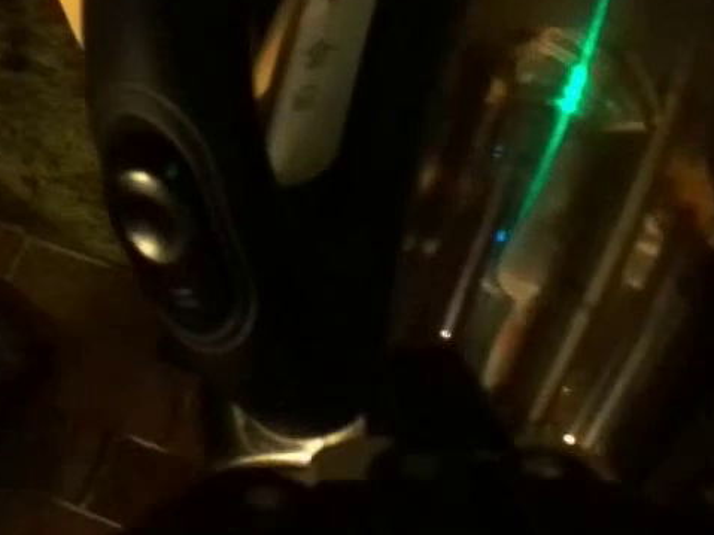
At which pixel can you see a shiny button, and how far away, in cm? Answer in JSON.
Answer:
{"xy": [151, 213], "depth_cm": 17.4}

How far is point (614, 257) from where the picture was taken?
0.24 metres

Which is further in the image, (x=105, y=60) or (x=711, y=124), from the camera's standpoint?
(x=711, y=124)

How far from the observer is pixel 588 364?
0.23 metres

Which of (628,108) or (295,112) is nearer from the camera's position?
(295,112)

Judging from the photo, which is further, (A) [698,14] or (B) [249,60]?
(A) [698,14]

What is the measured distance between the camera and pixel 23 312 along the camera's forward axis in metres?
0.61

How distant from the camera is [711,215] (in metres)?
0.25

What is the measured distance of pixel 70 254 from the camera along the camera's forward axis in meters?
0.63

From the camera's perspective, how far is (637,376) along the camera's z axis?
0.23 meters

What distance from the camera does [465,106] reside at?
24.5 centimetres

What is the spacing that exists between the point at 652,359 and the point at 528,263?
3.2 centimetres

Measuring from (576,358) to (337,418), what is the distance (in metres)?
0.06

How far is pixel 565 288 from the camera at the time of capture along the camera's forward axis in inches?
9.40

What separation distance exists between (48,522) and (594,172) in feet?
1.32

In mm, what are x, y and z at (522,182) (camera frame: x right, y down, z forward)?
(35, -18, 245)

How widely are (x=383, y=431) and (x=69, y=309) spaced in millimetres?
498

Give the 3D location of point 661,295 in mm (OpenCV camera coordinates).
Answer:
(63, 6, 240)
